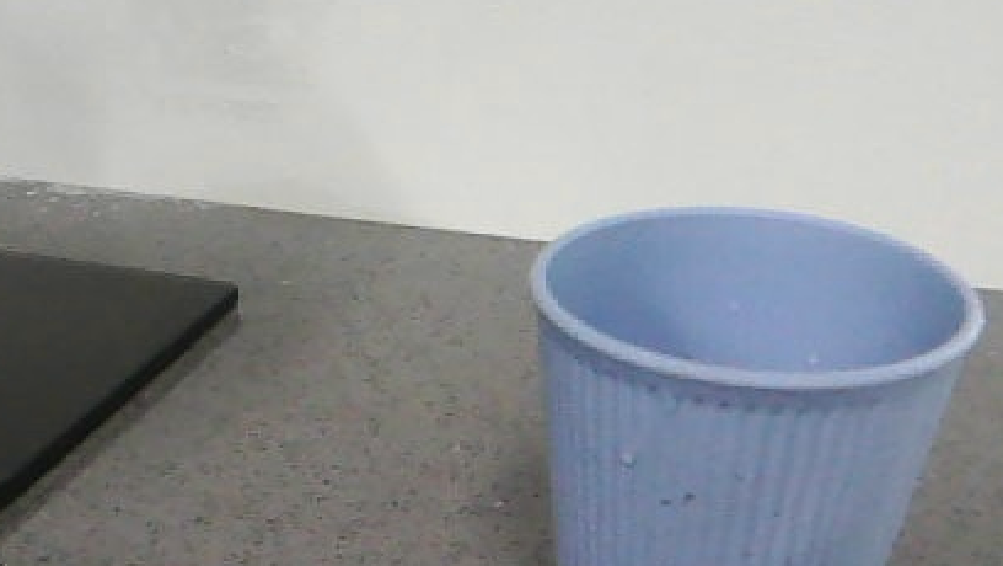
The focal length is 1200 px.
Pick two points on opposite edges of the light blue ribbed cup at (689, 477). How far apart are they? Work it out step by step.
True size ~ 6.5 cm
Endpoints: (549, 421), (886, 557)
Apparent size = sqrt((886 - 549)**2 + (557 - 421)**2) = 363 px
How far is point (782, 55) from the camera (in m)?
0.469
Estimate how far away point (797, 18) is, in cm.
46.1
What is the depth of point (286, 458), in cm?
37.2
